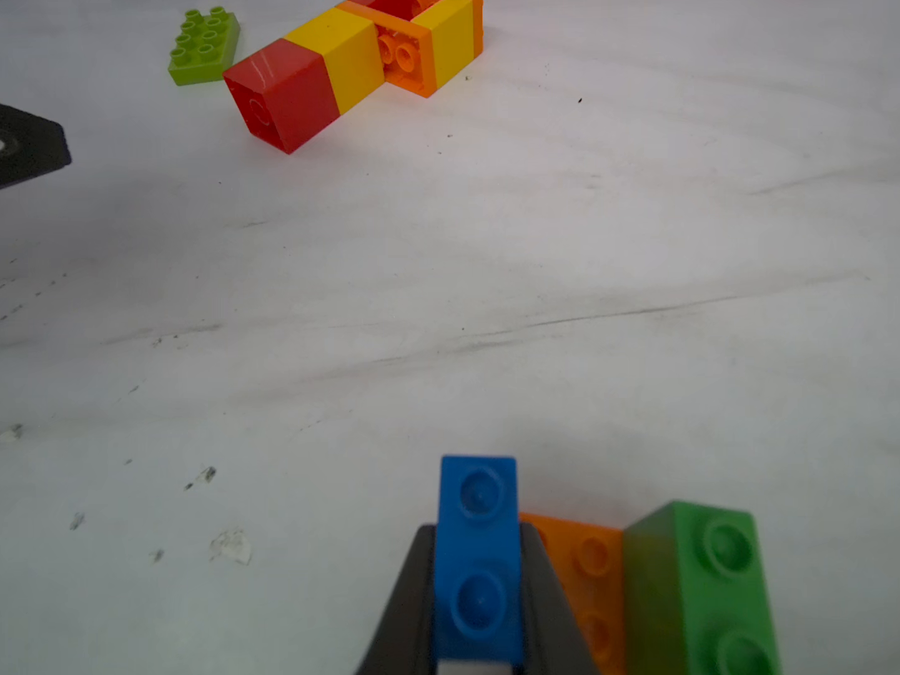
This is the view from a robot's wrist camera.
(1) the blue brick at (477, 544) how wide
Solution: ~15 mm.
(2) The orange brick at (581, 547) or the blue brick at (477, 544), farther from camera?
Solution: The orange brick.
